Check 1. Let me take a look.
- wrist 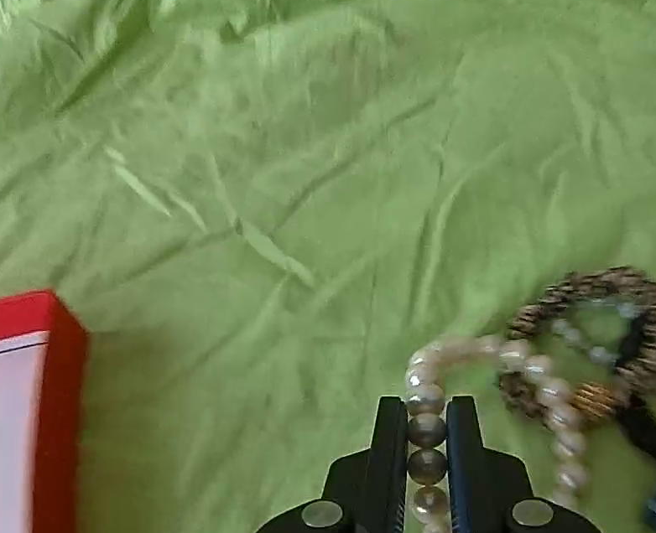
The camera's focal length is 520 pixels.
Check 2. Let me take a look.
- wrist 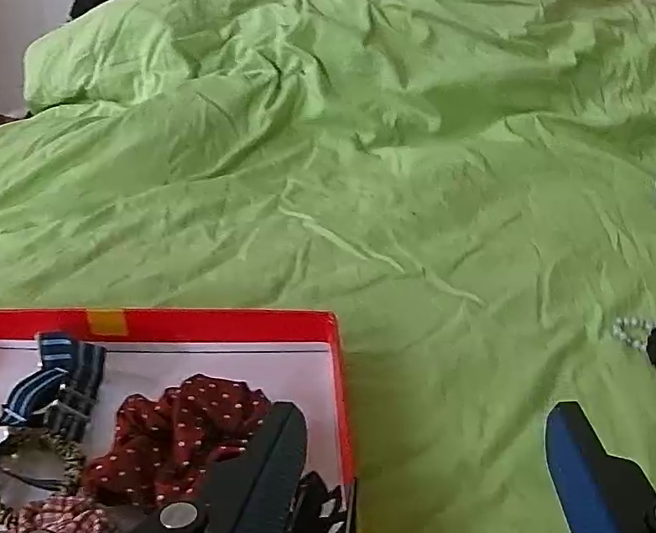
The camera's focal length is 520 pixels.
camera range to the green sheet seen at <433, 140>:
50.6 centimeters.
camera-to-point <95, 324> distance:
29.0 centimeters.
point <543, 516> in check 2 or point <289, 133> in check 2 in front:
Point <543, 516> in check 2.
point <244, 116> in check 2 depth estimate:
50.4 centimeters.
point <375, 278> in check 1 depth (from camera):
19.2 centimeters.
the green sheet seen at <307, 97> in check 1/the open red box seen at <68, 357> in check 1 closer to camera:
The open red box.
